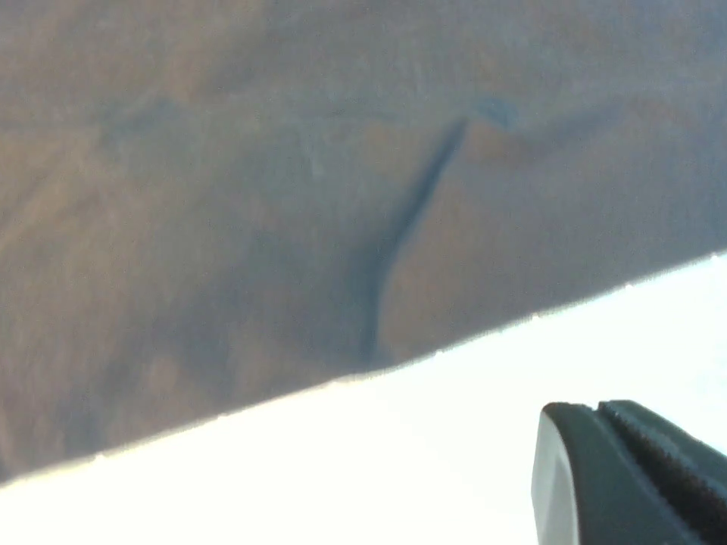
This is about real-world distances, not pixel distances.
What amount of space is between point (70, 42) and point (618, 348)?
272mm

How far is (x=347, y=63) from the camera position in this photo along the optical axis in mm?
307

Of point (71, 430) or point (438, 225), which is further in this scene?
point (438, 225)

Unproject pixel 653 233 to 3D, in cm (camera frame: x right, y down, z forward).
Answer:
(13.3, -1.8, 32.4)

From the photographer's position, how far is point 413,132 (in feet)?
1.008

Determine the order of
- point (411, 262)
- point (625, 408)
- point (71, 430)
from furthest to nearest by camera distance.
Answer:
point (411, 262) → point (71, 430) → point (625, 408)

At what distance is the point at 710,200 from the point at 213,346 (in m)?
0.239

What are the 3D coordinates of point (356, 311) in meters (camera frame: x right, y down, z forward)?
(-0.003, 0.017, 0.290)

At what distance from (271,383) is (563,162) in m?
0.166

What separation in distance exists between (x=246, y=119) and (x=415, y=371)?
0.130 meters

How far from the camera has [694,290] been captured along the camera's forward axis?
325mm

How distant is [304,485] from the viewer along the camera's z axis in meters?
0.272

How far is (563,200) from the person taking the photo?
0.317 m

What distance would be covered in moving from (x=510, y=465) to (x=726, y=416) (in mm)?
106

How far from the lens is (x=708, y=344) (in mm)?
322

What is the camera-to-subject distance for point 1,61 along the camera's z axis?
0.278 metres

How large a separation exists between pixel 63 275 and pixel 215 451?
0.093 meters

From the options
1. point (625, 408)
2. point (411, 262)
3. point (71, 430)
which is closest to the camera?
point (625, 408)

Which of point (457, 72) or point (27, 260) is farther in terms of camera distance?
point (457, 72)

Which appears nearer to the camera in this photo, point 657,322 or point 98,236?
point 98,236

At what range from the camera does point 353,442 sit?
11.00 inches

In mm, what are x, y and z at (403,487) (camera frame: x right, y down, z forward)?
(16, 88, 280)

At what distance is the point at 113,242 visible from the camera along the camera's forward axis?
27.4cm
